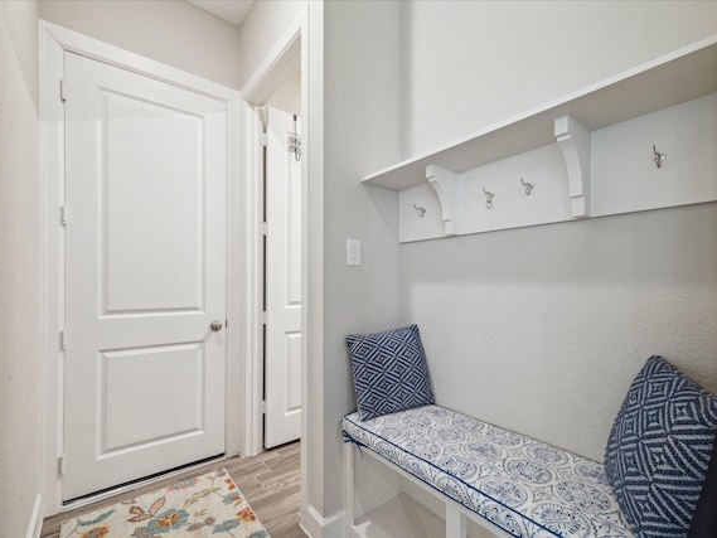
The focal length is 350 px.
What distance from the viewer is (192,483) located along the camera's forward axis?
1.91 metres

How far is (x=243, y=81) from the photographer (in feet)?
7.47

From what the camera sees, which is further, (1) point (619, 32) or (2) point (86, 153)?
(2) point (86, 153)

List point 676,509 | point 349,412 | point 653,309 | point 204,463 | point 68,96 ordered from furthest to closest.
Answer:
point 204,463 > point 68,96 > point 349,412 > point 653,309 > point 676,509

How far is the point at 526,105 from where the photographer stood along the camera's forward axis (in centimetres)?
124

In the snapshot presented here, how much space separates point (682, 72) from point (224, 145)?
7.09 ft

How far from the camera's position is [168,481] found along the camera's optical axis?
194 centimetres

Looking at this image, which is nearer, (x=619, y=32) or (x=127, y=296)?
(x=619, y=32)

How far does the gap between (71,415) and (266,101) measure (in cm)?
199

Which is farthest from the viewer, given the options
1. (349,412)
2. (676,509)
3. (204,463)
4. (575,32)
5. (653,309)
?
(204,463)

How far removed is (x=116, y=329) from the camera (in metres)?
1.90

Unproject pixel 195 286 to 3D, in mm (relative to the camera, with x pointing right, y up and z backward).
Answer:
(-946, -104, -2121)

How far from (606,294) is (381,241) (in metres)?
0.92

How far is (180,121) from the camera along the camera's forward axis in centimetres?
210

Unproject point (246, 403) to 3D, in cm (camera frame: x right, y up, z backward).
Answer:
(-68, -83, -220)

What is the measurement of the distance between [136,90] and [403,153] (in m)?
1.51

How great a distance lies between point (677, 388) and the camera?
2.46ft

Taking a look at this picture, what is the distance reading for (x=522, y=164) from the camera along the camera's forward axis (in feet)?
4.04

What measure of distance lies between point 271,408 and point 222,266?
3.11 ft

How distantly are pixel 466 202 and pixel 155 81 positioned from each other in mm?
1869

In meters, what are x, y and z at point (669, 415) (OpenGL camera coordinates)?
(0.66, -0.31, -0.72)

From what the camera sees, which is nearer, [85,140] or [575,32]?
[575,32]

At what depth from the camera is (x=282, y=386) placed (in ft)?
7.63
